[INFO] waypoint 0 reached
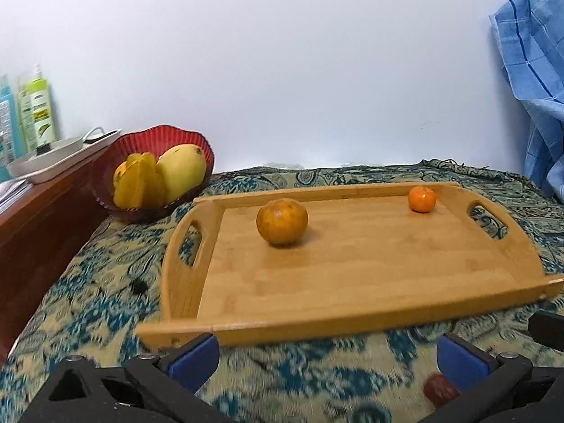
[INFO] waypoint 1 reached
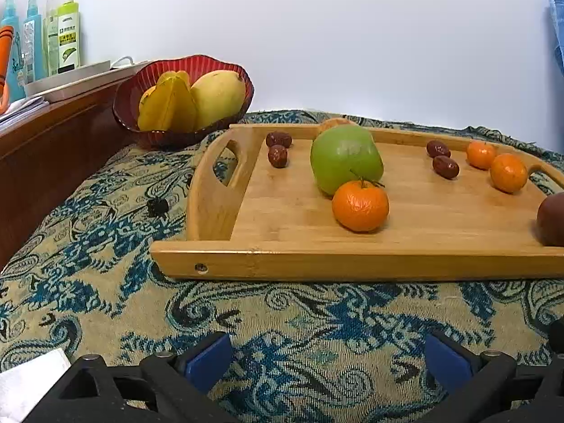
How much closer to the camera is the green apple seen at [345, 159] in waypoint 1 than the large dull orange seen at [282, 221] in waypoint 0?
3.6 in
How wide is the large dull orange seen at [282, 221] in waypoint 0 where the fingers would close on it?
2.1 in
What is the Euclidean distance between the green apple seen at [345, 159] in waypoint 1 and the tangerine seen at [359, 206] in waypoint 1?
1.6 in
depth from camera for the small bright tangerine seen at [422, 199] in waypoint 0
16.3 in
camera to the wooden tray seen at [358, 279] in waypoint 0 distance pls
12.2 in
